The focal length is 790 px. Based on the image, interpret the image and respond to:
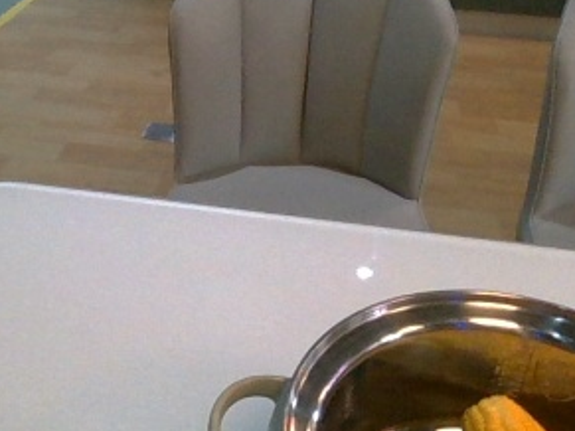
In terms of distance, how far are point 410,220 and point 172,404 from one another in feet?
2.777

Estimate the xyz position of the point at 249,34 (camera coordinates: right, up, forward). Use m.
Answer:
(-0.068, 0.319, 1.389)

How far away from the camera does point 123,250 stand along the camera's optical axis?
746 millimetres

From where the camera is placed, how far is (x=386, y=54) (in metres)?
1.358

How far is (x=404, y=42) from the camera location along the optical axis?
132.3cm

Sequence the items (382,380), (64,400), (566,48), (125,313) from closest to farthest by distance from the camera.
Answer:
(382,380) → (64,400) → (125,313) → (566,48)

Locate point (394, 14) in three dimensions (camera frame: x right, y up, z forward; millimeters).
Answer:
(175, 334, 1328)

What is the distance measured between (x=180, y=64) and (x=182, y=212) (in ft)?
1.920

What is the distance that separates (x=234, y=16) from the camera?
1.360 m

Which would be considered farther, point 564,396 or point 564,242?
point 564,242

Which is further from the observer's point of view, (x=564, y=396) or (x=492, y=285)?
(x=492, y=285)

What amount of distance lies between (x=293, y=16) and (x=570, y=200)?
57.5 cm

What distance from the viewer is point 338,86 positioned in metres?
1.425

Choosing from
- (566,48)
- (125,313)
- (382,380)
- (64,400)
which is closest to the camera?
(382,380)

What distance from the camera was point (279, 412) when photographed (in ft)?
1.310

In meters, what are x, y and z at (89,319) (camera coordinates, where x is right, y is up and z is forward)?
(-0.168, -0.088, 0.659)

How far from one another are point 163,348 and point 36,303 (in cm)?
12.6

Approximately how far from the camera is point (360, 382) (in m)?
0.439

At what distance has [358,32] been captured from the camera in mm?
1372

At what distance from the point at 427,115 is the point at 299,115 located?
0.833 ft

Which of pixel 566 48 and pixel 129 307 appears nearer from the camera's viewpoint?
pixel 129 307

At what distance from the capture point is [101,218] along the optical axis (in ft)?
2.584

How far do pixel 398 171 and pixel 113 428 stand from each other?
0.941 m
